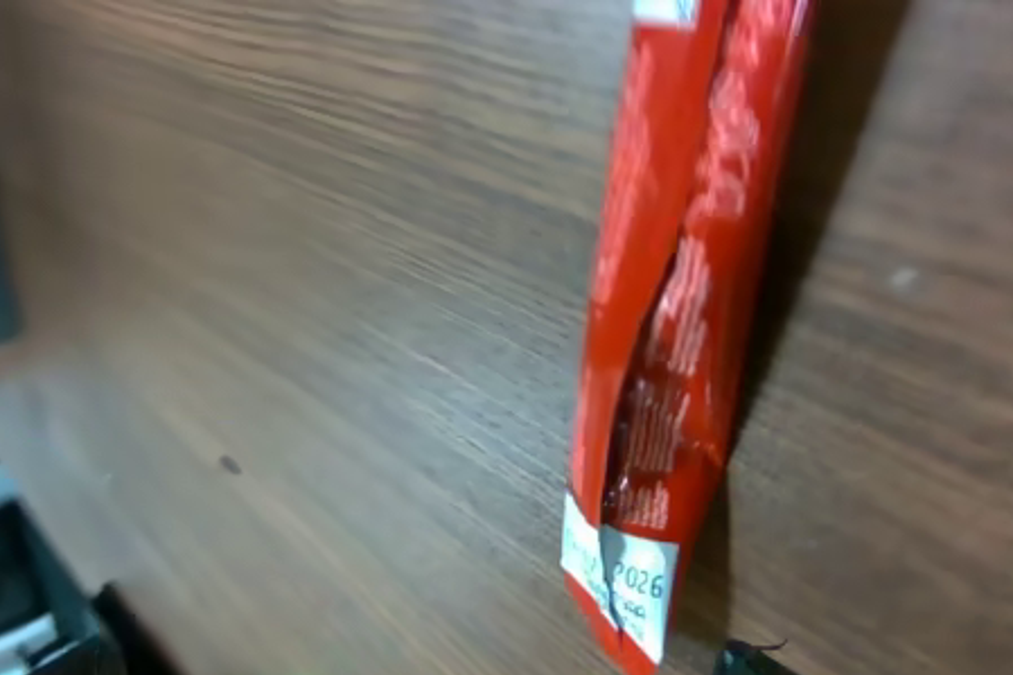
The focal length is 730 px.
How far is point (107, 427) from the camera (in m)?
0.38
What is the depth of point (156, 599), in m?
0.42
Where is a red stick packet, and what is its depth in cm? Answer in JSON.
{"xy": [682, 339], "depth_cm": 11.0}
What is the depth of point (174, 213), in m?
0.25
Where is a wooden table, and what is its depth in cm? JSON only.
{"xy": [312, 339], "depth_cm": 21.0}
